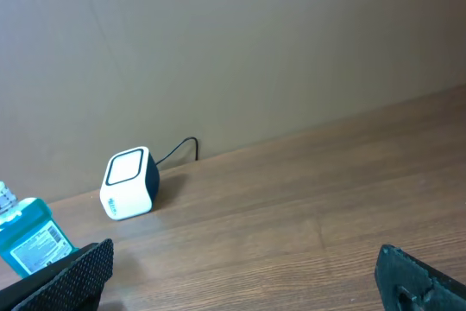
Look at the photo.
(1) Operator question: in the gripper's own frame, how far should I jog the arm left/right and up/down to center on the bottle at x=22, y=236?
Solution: Left by 27.4 cm, then down by 16.5 cm.
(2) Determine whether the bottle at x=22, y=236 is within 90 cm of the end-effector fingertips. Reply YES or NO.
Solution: YES.
